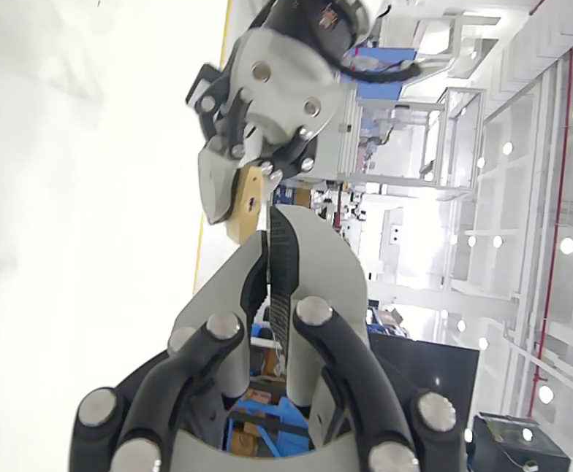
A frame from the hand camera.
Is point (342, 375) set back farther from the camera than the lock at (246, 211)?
no
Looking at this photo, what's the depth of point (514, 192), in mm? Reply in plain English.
Point (514, 192) sits 6004 millimeters from the camera.
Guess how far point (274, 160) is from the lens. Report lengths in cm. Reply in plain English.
Measured from the camera, point (274, 160) is 21.7 centimeters away.
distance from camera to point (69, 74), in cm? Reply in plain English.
The distance between the lens and point (69, 74) is 30.8 centimeters.
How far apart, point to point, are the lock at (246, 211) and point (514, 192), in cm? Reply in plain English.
A straight line from the lock at (246, 211) to point (514, 192) would be 698.2 centimeters long.
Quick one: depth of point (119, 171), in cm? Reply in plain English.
Looking through the camera, point (119, 171) is about 39.8 centimeters away.
